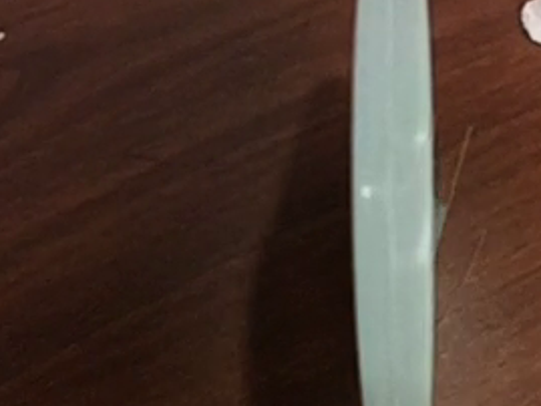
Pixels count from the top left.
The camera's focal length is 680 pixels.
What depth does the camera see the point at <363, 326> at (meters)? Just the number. 0.084
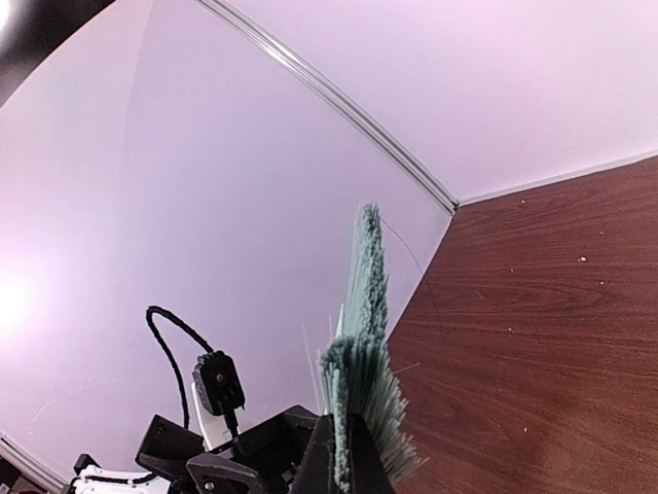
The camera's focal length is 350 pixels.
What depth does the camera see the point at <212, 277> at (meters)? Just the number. 0.606
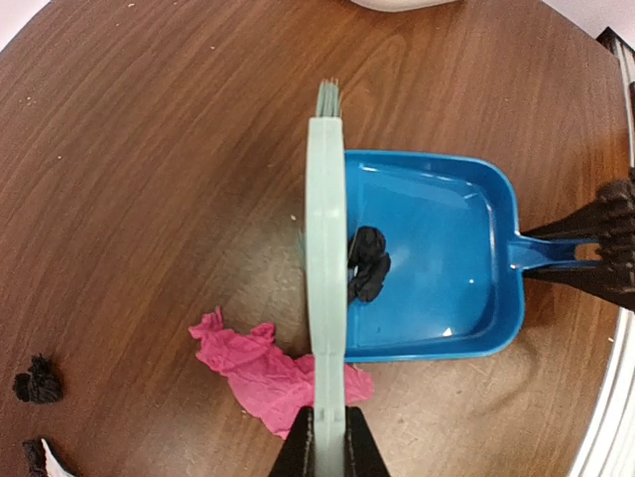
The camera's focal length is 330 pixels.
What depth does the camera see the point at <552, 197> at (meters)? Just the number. 0.223
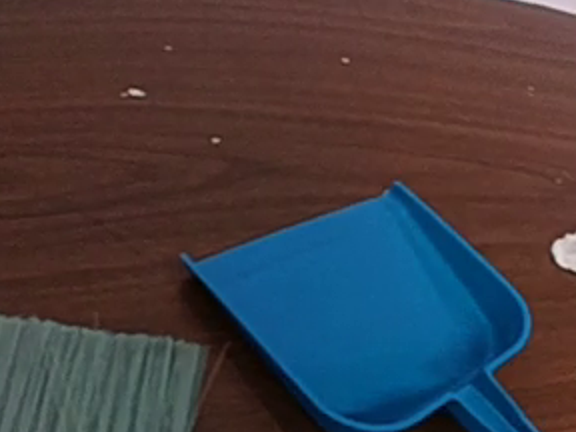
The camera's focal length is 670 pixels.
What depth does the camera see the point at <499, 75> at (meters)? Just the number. 0.464
